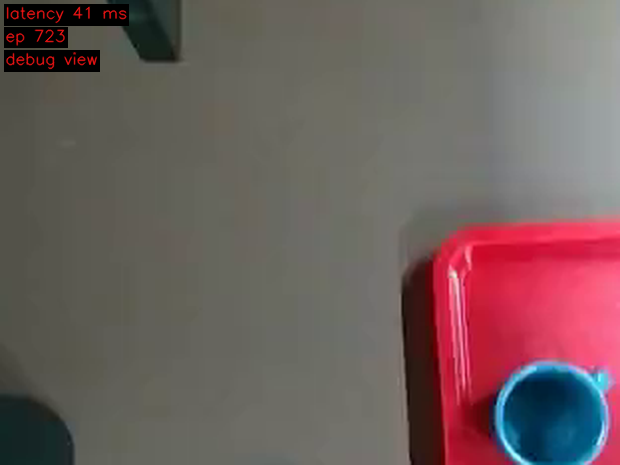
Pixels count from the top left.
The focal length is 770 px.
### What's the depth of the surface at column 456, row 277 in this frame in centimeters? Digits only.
58.2

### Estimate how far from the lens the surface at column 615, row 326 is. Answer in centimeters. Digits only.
57.3

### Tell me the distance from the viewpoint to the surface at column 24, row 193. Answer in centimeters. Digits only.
64.1

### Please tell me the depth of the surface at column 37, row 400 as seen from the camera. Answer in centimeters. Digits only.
59.2

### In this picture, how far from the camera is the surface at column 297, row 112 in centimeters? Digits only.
64.3

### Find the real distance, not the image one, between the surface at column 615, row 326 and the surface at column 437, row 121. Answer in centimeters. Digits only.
21.4

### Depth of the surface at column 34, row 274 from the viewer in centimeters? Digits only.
62.1

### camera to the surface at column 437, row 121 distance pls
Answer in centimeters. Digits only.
63.2

